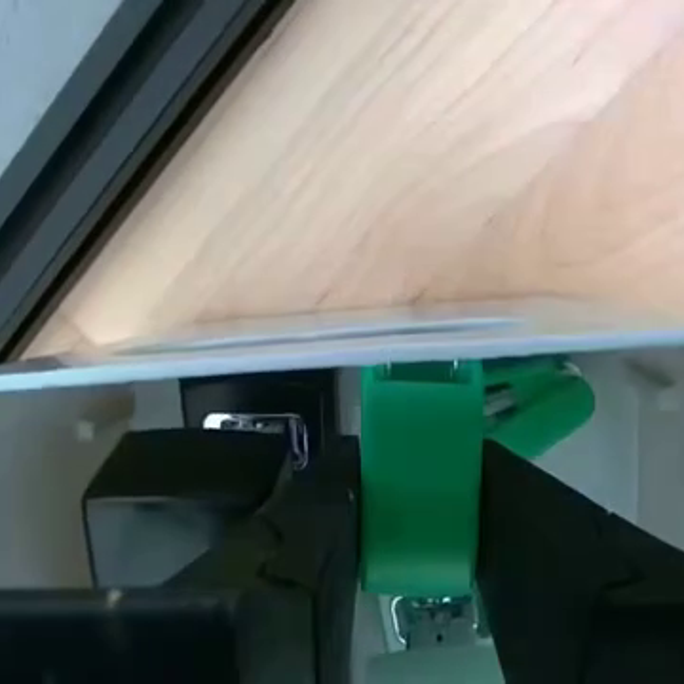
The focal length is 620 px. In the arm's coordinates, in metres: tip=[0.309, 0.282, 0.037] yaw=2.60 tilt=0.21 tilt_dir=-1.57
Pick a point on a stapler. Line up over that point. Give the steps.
Stapler: at (418, 474)
Going straight down, the gripper lands at: (407, 455)
Gap right in the picture ≈ 0.002 m
Gap up in the picture ≈ 0.005 m, ignoring height (the point only appears below the landing spot because of the viewpoint)
Picture right, in the arm's axes = (cos(yaw), sin(yaw)) = (cos(2.60), sin(2.60)) = (-0.857, 0.516)
Picture up, in the arm's axes = (-sin(yaw), cos(yaw)) = (-0.516, -0.857)
Move = gap right × picture right + gap up × picture up = 0.002 × (-0.857, 0.516) + 0.005 × (-0.516, -0.857) = (-0.004, -0.003) m
Goal = tip + move = (0.309, 0.282) + (-0.004, -0.003) = (0.305, 0.279) m
Length of the move = √((-0.004)² + (-0.003)²) = 0.005 m
Already lined up (within 0.02 m)? 0.005 < 0.02, so yes
